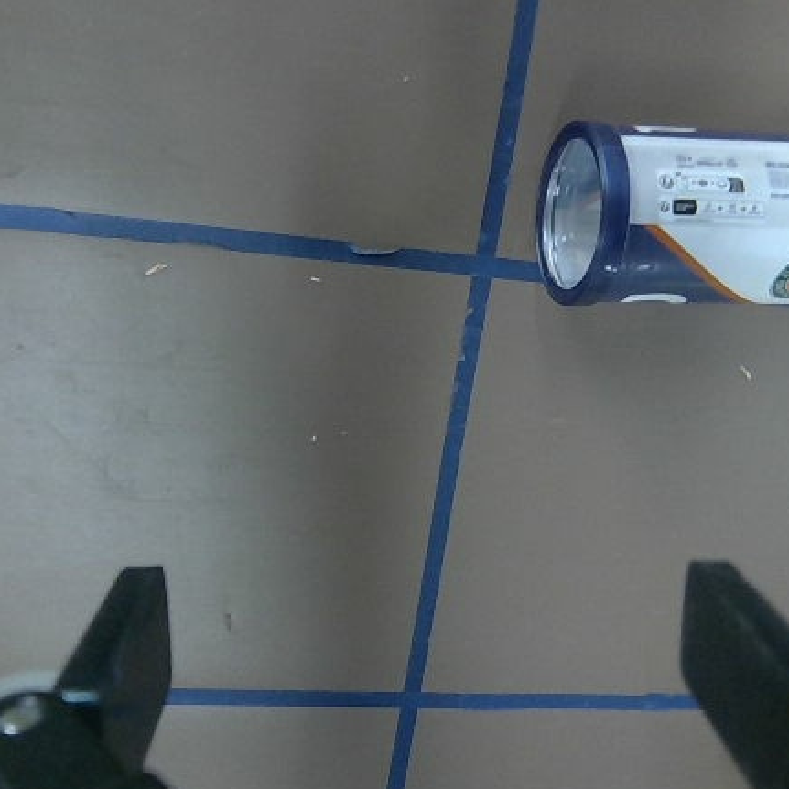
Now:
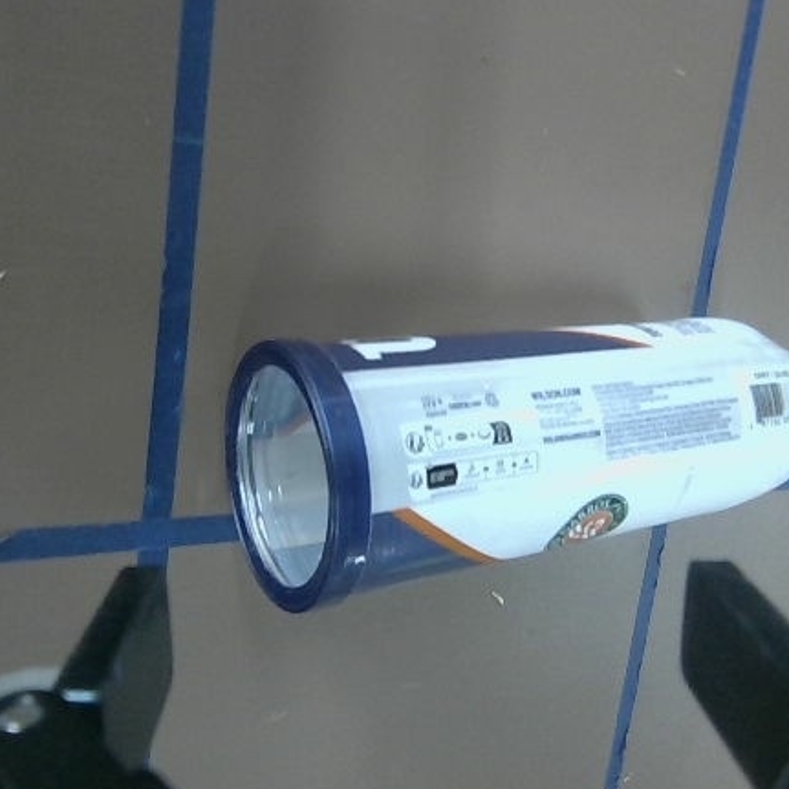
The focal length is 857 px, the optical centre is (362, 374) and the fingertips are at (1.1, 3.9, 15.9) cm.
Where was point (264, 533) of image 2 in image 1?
[556, 260]
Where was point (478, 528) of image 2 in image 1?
[711, 250]
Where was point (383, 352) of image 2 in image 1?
[654, 129]
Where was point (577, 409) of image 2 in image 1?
out of view
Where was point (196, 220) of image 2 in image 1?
[531, 47]
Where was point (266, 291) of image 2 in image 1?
[579, 100]
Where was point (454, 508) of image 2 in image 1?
[693, 232]
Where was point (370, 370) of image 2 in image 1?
[641, 137]
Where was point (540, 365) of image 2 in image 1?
[780, 147]
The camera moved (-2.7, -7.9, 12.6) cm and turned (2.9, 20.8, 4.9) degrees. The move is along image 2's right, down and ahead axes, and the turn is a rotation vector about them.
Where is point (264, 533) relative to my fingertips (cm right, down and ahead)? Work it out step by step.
In image 1: (556, 260)
Lens distortion: small
Without the rotation = (556, 260) rotated by (-2.9, -20.8, -4.9) degrees = (233, 303)
Disparity in y = 303 - 533 = -230 px
Pixels from centre = 303 - 374 = -71 px
Depth = (focal length * move down - pixels from centre * move ahead) / disparity = (857 * (-7.9) - (-71) * 12.6) / (-230) = (-6770.3 - (-894.6)) / (-230) = -5875.7 / (-230) = 25.5 cm
Right of the camera = (x - centre x) * depth / focal length = (264 - 362) * 25.5 / 857 = -2.9 cm
Down from the camera = (y - centre y) * depth / focal length = (533 - 374) * 25.5 / 857 = 4.7 cm
From the fingertips = (right, down, depth) - fingertips = (-2.9, 4.7, 25.5) - (1.1, 3.9, 15.9) = (-4.0, 0.8, 9.6) cm
Is that point where the fingertips would close? no
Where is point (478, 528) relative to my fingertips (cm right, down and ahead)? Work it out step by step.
In image 1: (711, 250)
Lens distortion: small
Without the rotation = (711, 250) rotated by (-2.9, -20.8, -4.9) degrees = (373, 287)
Disparity in y = 287 - 528 = -241 px
Pixels from centre = 287 - 374 = -87 px
Depth = (focal length * move down - pixels from centre * move ahead) / disparity = (857 * (-7.9) - (-87) * 12.6) / (-241) = (-6770.3 - (-1096.2)) / (-241) = -5674.1 / (-241) = 23.5 cm
Right of the camera = (x - centre x) * depth / focal length = (478 - 362) * 23.5 / 857 = 3.2 cm
Down from the camera = (y - centre y) * depth / focal length = (528 - 374) * 23.5 / 857 = 4.2 cm
From the fingertips = (right, down, depth) - fingertips = (3.2, 4.2, 23.5) - (1.1, 3.9, 15.9) = (2.1, 0.3, 7.6) cm
Is that point where the fingertips would close? no
